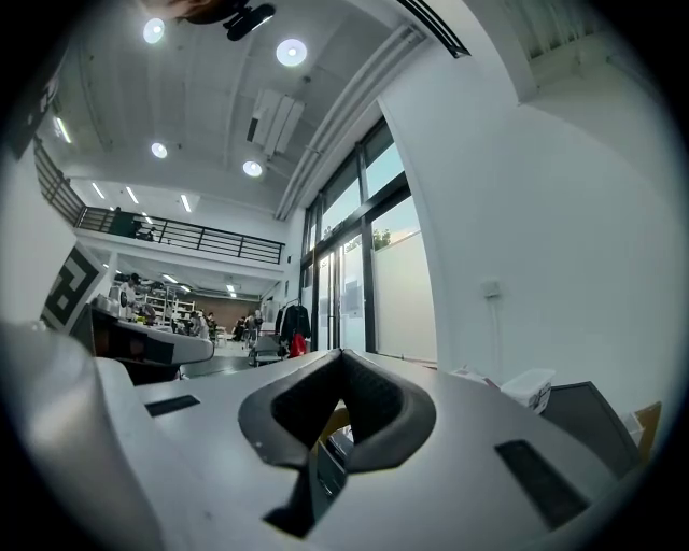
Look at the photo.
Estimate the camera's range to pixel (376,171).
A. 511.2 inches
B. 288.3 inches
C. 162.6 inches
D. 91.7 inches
D
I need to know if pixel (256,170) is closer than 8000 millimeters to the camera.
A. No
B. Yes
B
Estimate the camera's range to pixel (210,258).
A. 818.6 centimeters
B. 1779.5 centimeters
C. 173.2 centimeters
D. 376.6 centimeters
D
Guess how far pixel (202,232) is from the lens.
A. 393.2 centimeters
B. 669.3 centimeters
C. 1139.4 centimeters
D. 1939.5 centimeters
A
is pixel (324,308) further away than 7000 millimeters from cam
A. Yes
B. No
B
